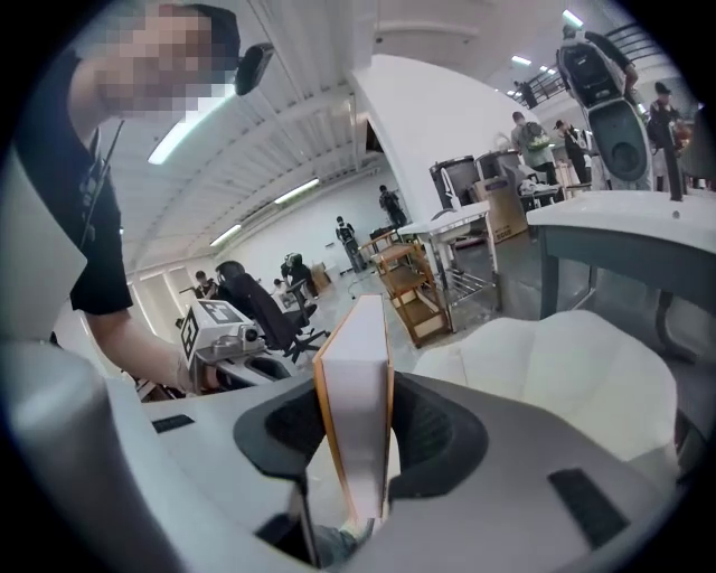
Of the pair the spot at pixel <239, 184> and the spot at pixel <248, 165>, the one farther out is the spot at pixel <239, 184>.
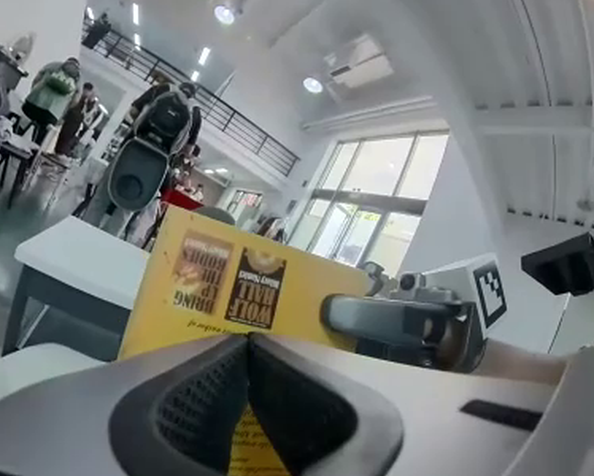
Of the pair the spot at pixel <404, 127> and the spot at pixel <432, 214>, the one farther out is the spot at pixel <404, 127>.
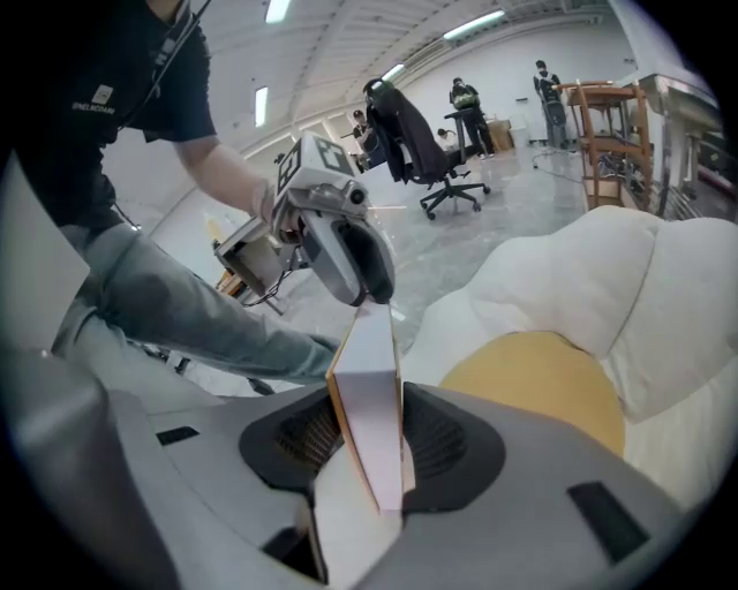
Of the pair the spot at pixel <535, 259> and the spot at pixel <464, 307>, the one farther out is the spot at pixel <464, 307>.
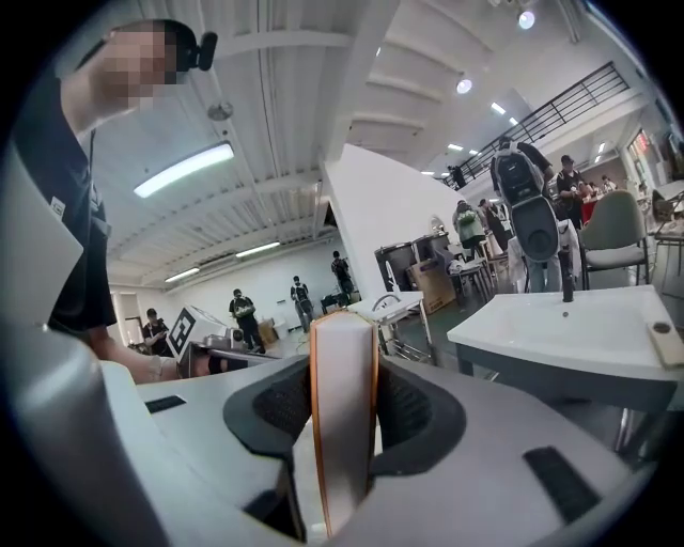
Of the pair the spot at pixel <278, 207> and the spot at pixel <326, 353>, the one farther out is the spot at pixel <278, 207>.
